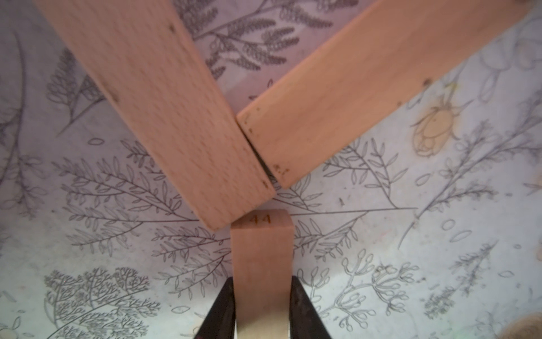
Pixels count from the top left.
Determine whether the plain tan wooden bar at (x=407, y=40) is within 60 millimetres of the end-effector fingertips. Yes or no? Answer: no
